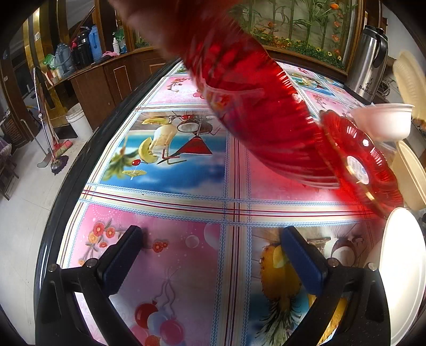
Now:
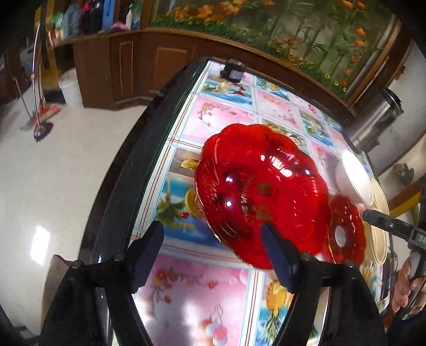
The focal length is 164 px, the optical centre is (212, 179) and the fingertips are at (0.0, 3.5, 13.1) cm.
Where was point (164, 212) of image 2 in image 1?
[116, 163]
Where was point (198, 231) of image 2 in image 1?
[148, 176]
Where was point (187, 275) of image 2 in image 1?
[127, 229]
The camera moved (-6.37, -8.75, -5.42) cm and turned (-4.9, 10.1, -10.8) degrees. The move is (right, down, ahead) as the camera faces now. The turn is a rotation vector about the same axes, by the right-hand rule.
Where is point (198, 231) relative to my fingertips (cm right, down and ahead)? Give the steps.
In image 1: (148, 176)
Lens distortion: small
Without the rotation = (148, 176) rotated by (4.9, -10.1, 10.8) degrees = (115, 145)
Disparity in y = 145 − 231 = -86 px
Pixels from centre = 145 − 179 = -34 px
Depth = (focal length × move down − pixels from centre × move ahead) / disparity = (164 × (-8.75) − (-34) × (-5.42)) / (-86) = (-1435 − 184.28) / (-86) = -1619.28 / (-86) = 18.8 cm
Right of the camera ≈ -1.7 cm
Down from the camera ≈ 6.2 cm
From the fingertips = (right, down, depth) − fingertips = (-1.7, 6.2, 18.8) − (0.0, 3.5, 13.1) = (-1.7, 2.7, 5.7) cm
Would closing now pinch that exact spot? no
